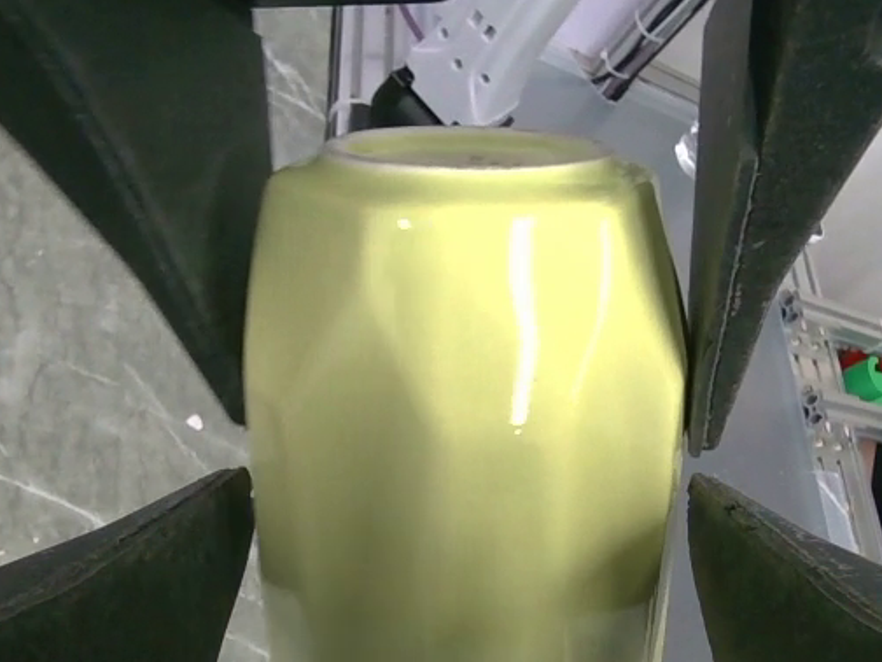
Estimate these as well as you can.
Input: Current distance from fingertips to the pale yellow mug located at [464, 321]? (Unit: m) Leave out the unit.
Output: 0.056
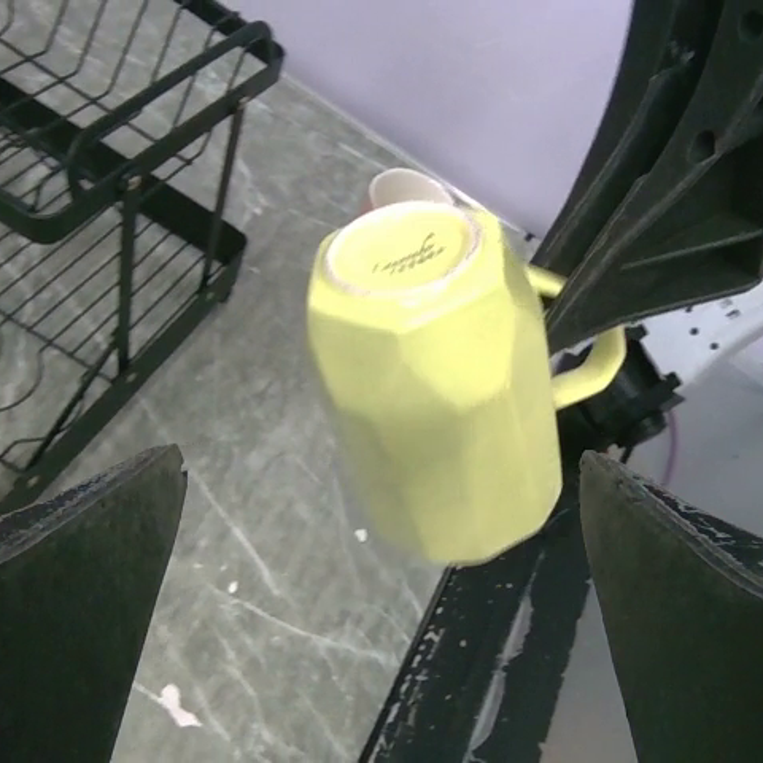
Input: Current distance from fingertips to the pale yellow mug located at [429, 345]? (Unit: m) Leave out the unit.
Output: 0.049
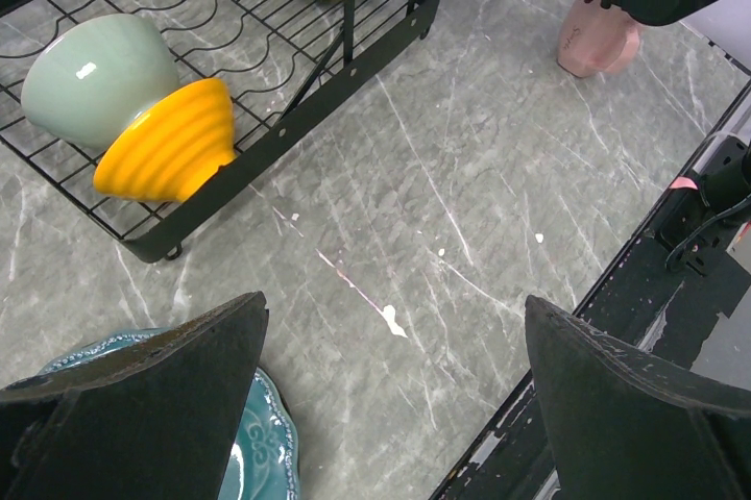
Input: Current distance from fingertips to the teal plate located at [261, 478]? (Unit: m) Leave out the unit.
Output: 0.236
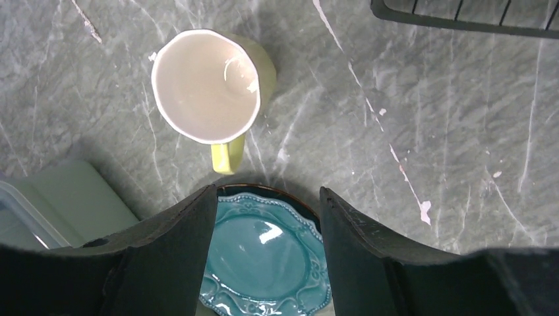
Input: Current distance from fingertips to the pale yellow mug located at [214, 70]? (Unit: m) Leave out the unit.
Output: 0.197
